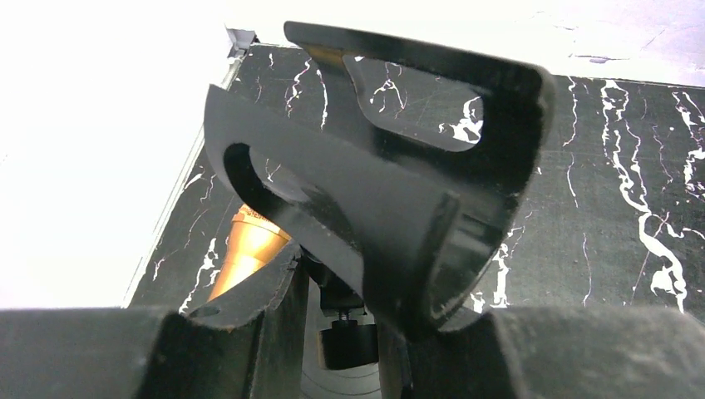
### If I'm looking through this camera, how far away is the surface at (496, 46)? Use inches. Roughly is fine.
14 in

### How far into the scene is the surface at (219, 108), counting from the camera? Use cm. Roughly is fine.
8 cm

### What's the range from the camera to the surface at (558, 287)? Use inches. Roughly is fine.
10 in

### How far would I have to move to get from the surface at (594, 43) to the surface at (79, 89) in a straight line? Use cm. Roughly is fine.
44 cm

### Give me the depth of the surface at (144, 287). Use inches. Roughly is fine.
11 in

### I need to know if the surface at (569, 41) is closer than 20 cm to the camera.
no

